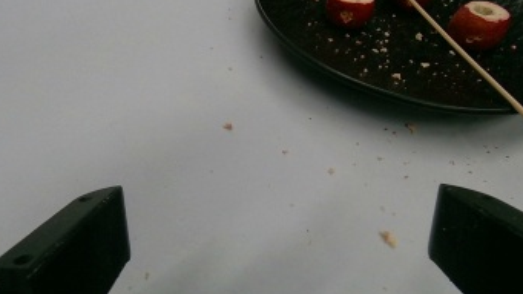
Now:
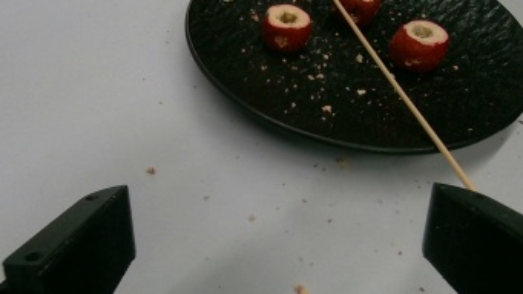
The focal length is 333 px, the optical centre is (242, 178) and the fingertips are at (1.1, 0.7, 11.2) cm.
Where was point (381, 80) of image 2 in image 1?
[442, 56]
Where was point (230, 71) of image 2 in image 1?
[300, 39]
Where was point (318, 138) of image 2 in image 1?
[395, 96]
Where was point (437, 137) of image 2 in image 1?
[514, 99]
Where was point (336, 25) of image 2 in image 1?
[392, 8]
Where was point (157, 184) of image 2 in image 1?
[235, 138]
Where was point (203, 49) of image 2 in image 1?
[273, 18]
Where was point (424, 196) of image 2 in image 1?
[494, 160]
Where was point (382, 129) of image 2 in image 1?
[454, 94]
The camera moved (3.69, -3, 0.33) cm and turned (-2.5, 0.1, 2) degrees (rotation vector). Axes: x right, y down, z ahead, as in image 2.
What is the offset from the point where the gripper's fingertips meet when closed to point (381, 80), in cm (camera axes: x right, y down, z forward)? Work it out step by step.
Same point in image 1: (442, 56)
Lens distortion: small
Corrected for the turn = (442, 56) rotated by (2.5, -0.1, -2) degrees = (440, 32)
Shift in x = 440 − 381 = 59 px
Pixels from centre = 440 − 242 = 198 px
Depth = (focal length × move right − pixels from centre × move ahead) / shift = (333 × 3.69 − 198 × 0.33) / 59 = (1228.77 − 65.34) / 59 = 1163.43 / 59 = 19.7 cm
Right of the camera = (x − centre x) × depth / focal length = (381 − 242) × 19.7 / 333 = 8.2 cm
Down from the camera = (y − centre y) × depth / focal length = (80 − 178) × 19.7 / 333 = -5.8 cm
Offset = (right, down, depth) − fingertips = (8.2, -5.8, 19.7) − (1.1, 0.7, 11.2) = (7.1, -6.5, 8.5) cm
Between the fingers? no
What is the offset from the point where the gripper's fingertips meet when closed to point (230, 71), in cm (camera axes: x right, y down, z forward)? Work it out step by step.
Same point in image 1: (300, 39)
Lens distortion: small
Corrected for the turn = (300, 39) rotated by (2.5, -0.1, -2) degrees = (295, 20)
Shift in x = 295 − 230 = 65 px
Pixels from centre = 295 − 242 = 53 px
Depth = (focal length × move right − pixels from centre × move ahead) / shift = (333 × 3.69 − 53 × 0.33) / 65 = (1228.77 − 17.49) / 65 = 1211.28 / 65 = 18.6 cm
Right of the camera = (x − centre x) × depth / focal length = (230 − 242) × 18.6 / 333 = -0.7 cm
Down from the camera = (y − centre y) × depth / focal length = (71 − 178) × 18.6 / 333 = -6.0 cm
Offset = (right, down, depth) − fingertips = (-0.7, -6.0, 18.6) − (1.1, 0.7, 11.2) = (-1.8, -6.7, 7.4) cm
Between the fingers? no
